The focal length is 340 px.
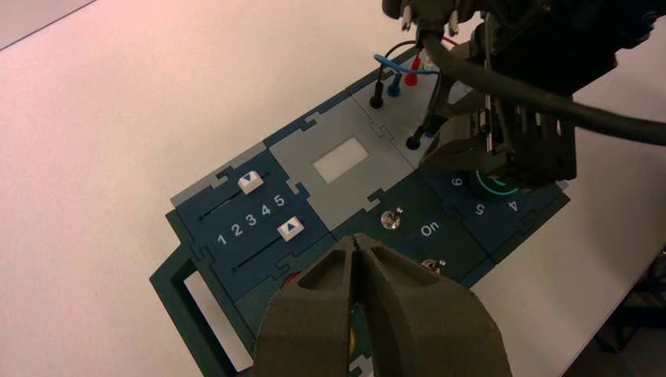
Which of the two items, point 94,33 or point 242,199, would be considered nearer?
point 242,199

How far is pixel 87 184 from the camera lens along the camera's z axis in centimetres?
39.5

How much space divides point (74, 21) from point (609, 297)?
755 millimetres

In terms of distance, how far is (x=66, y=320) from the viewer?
34.9 cm

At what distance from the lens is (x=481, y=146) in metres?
0.221

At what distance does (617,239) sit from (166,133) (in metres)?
0.551

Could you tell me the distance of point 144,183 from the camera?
397 mm

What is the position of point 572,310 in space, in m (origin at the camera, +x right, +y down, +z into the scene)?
(0.261, 0.131, 0.365)

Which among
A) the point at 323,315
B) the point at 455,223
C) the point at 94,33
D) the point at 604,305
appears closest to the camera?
the point at 323,315

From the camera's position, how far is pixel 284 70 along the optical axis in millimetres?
450

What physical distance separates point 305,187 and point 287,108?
161 millimetres

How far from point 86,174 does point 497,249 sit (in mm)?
452

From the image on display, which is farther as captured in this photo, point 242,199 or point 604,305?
point 604,305

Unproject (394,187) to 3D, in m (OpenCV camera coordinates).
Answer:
(0.057, -0.003, 0.313)

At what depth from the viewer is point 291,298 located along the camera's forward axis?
8.2 centimetres

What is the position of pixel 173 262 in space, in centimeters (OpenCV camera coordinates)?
(-13.4, 6.2, 28.7)

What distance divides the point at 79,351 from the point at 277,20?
46.1 cm

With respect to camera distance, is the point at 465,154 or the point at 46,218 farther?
the point at 46,218

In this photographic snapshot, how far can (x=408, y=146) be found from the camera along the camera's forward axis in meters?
0.324

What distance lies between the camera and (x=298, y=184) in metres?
0.311

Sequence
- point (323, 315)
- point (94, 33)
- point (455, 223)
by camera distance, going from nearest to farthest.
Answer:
point (323, 315)
point (455, 223)
point (94, 33)

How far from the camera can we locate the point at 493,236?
0.300 metres

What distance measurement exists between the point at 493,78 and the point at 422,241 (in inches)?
7.61
